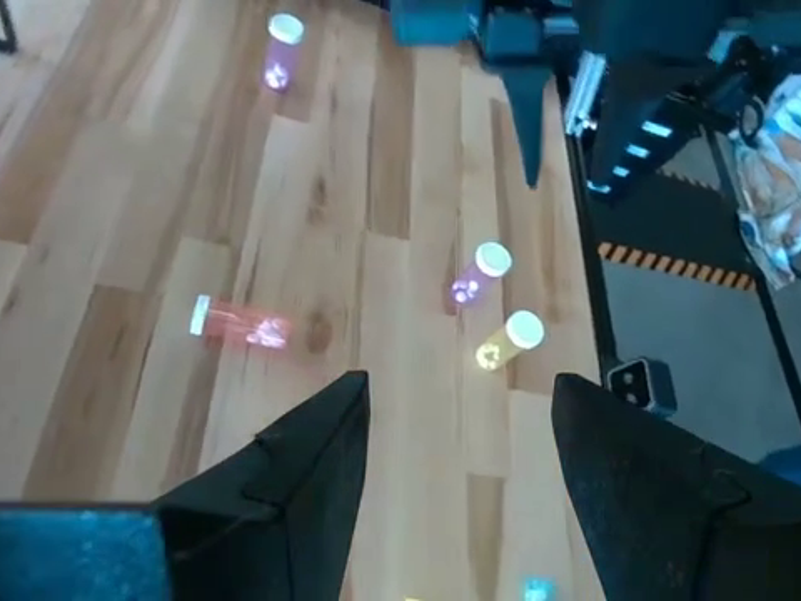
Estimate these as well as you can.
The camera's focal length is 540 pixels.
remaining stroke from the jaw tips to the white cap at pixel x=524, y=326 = 26.9 centimeters
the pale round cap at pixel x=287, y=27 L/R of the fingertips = Left
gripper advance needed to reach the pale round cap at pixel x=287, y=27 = 39.7 centimeters
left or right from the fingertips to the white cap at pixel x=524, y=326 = Right
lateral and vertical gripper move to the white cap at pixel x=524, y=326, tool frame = 6.3 centimeters right, then 9.4 centimeters down
